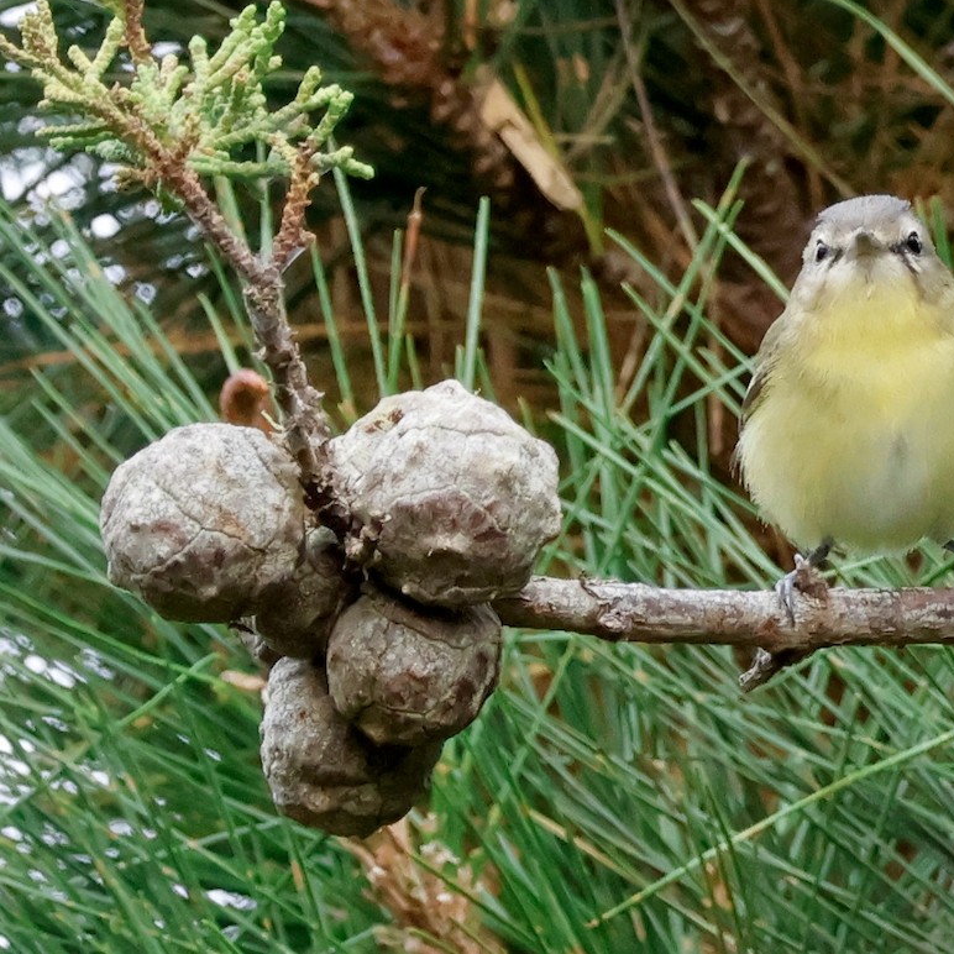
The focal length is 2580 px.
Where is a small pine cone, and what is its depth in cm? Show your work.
Pixel: (450, 493)
Edge pixels: (372, 410), (527, 578)
Span in the image = √((527 - 372)² + (578 - 410)²) = 229 px
Actual span ≈ 3.1 cm
Distance from the camera = focal length × actual span / span in the image = 2580 × 3.1 / 229 = 34.9 cm
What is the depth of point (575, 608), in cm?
36.9
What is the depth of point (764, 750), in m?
0.474
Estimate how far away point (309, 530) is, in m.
0.358
